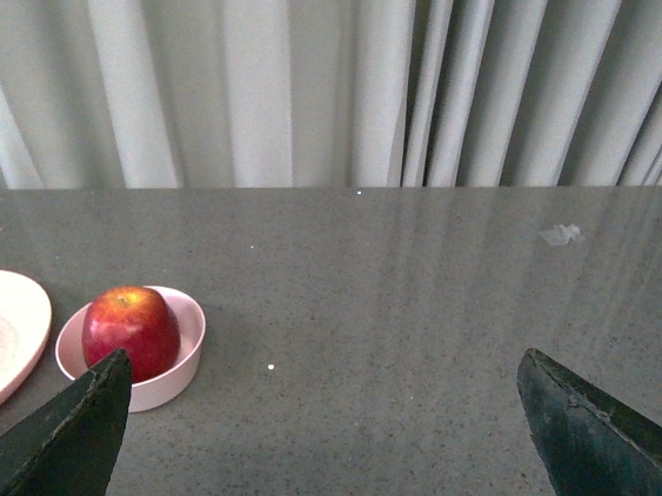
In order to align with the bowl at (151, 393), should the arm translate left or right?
Left.
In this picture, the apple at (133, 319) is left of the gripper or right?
Left.
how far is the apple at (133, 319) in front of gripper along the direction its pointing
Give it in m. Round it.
~0.21 m.
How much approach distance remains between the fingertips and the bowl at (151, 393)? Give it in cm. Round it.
~18 cm.
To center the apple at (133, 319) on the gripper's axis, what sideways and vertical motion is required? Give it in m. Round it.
0.13 m left and 0.15 m down.
